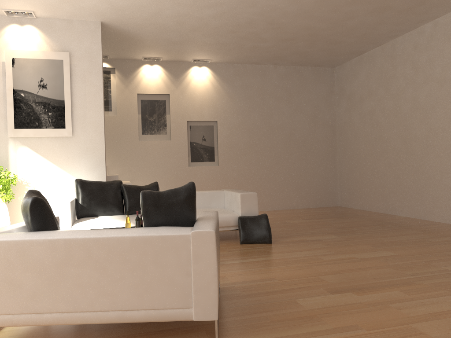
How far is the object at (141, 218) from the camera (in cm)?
470.8
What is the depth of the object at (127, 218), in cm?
457.0
